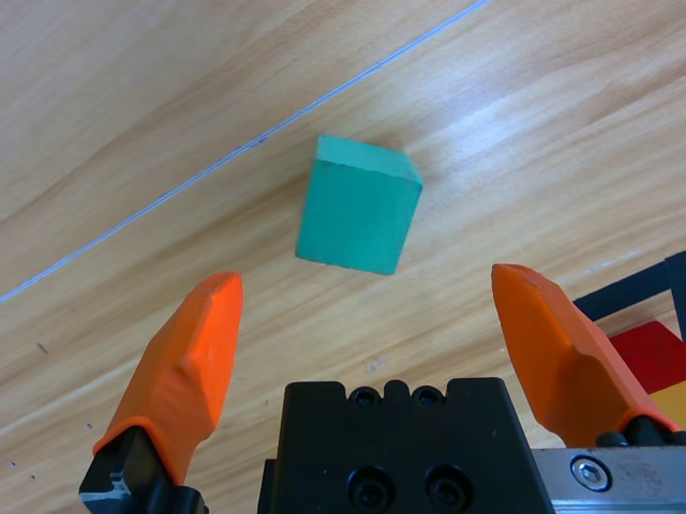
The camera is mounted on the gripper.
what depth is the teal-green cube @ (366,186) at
15.0 centimeters
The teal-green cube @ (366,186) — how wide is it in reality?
3.9 centimeters
